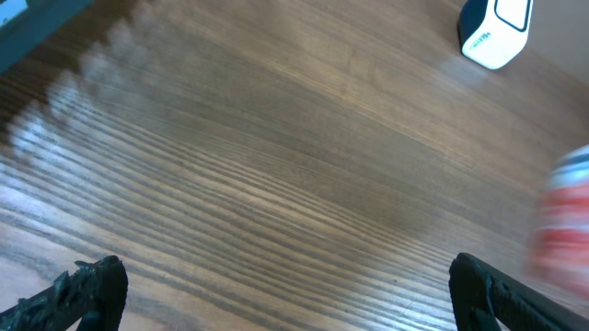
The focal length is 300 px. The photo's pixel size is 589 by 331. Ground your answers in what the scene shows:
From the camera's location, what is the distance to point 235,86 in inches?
11.57

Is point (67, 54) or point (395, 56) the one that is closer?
point (67, 54)

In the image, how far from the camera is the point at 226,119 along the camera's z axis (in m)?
0.275

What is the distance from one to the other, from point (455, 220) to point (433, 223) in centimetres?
3.4

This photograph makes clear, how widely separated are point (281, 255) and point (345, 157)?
12.3 cm

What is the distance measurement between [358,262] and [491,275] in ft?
0.663

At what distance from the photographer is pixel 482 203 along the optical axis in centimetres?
36.4

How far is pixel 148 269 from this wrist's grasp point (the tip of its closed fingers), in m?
0.150

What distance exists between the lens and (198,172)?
0.245 m

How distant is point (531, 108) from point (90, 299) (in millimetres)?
658

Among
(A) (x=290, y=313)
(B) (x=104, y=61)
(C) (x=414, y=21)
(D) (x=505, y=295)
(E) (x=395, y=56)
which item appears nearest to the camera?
(D) (x=505, y=295)

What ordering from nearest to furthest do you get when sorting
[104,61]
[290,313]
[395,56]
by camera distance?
1. [290,313]
2. [104,61]
3. [395,56]

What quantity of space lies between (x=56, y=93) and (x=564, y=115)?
76.9 cm

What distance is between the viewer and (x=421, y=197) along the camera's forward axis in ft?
1.078

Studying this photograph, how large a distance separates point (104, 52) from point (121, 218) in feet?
0.488

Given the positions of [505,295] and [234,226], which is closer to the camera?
[505,295]

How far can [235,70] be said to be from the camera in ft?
0.993

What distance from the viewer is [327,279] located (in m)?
0.250

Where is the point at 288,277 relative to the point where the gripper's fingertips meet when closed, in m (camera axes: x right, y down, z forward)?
(-0.005, 0.055, 0.143)

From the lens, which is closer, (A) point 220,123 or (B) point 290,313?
(B) point 290,313

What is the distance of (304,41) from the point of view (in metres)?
0.361

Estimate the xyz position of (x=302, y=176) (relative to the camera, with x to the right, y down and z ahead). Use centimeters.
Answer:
(0.6, 1.0, 28.1)

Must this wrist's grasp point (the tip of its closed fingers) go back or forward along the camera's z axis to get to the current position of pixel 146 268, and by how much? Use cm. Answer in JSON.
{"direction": "forward", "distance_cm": 10.7}

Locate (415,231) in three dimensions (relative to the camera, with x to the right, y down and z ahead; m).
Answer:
(0.123, 0.067, 0.306)

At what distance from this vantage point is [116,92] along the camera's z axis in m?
0.246

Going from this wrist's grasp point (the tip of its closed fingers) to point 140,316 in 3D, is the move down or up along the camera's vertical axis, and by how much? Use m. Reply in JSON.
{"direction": "down", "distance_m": 0.063}

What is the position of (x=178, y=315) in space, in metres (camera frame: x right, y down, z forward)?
(-0.079, 0.100, 0.199)
